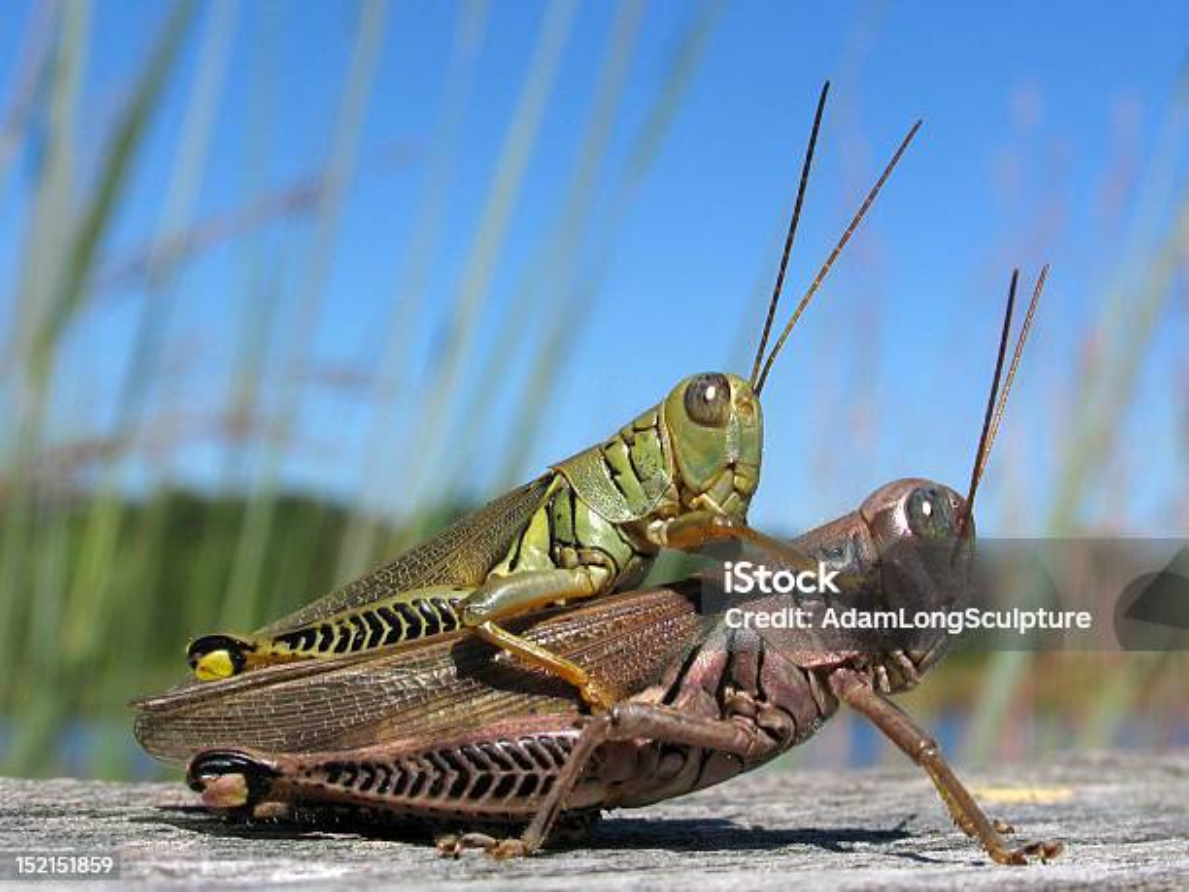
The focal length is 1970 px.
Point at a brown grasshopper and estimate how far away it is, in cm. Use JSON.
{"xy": [541, 729], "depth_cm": 9.0}
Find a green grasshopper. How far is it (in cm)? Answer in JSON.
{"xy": [560, 521], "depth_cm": 10.8}
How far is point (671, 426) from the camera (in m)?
0.109
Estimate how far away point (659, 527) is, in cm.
10.7
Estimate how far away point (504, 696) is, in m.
0.092
